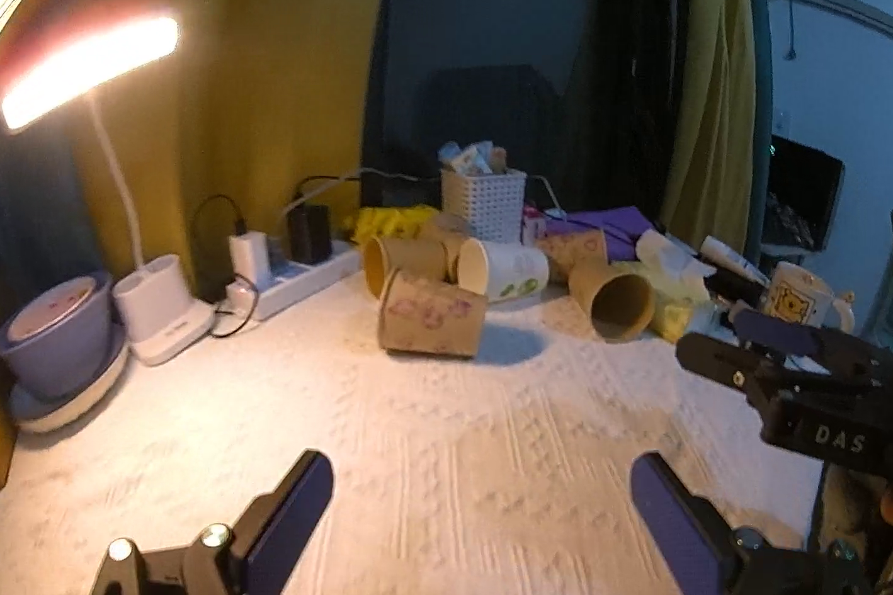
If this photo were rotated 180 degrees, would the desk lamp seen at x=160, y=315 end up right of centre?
yes

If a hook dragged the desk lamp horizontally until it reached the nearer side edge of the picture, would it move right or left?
left

